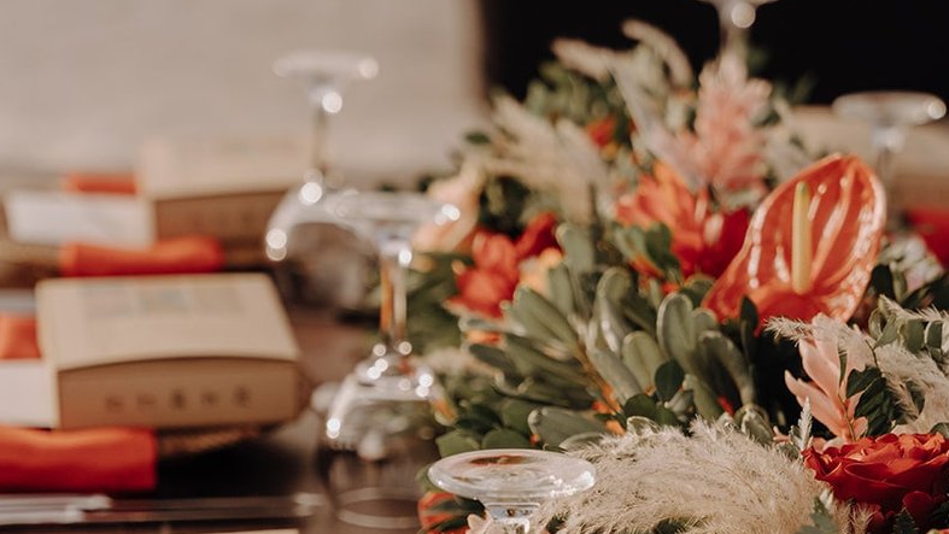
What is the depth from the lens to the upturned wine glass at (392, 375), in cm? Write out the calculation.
Opposite edges: (392, 193), (392, 528)
Actual size across the view ≈ 28.6 cm
Apparent size = 528 − 193 = 335 px
Focal length ≈ 1980 px
Distance = focal length × actual size / apparent size = 1980 × 28.6 / 335 = 169.0 cm
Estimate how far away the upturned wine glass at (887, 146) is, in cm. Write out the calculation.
Opposite edges: (890, 92), (890, 212)
Actual size across the view ≈ 12.3 cm
Apparent size = 212 − 92 = 120 px
Distance = focal length × actual size / apparent size = 1980 × 12.3 / 120 = 202.9 cm
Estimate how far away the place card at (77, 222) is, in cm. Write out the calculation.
Opposite edges: (6, 217), (151, 222)
Actual size across the view ≈ 17.0 cm
Apparent size = √((151 − 6)² + (222 − 217)²) = 145 px
Distance = focal length × actual size / apparent size = 1980 × 17.0 / 145 = 232.1 cm
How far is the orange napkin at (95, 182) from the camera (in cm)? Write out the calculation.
Opposite edges: (63, 183), (136, 183)
Actual size across the view ≈ 9.1 cm
Apparent size = 136 − 63 = 73 px
Distance = focal length × actual size / apparent size = 1980 × 9.1 / 73 = 246.8 cm
